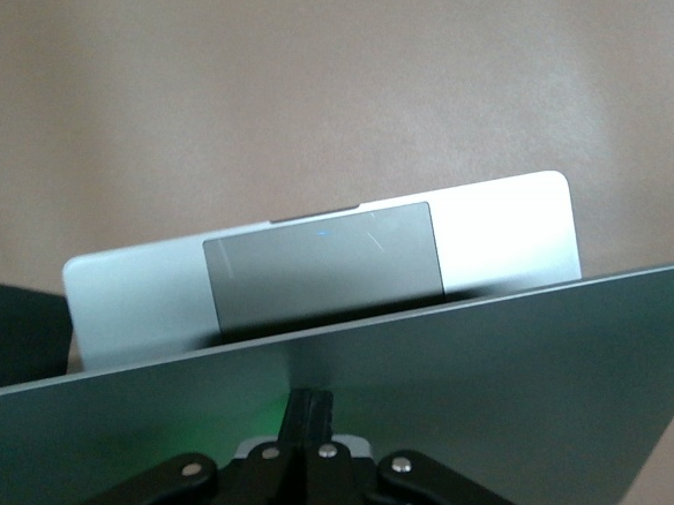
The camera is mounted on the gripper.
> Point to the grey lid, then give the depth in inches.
column 347, row 417, 6.9 inches
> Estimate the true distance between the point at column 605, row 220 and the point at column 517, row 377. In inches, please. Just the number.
6.0
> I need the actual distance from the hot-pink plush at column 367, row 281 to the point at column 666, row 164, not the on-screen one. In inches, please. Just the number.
no hot-pink plush in this image
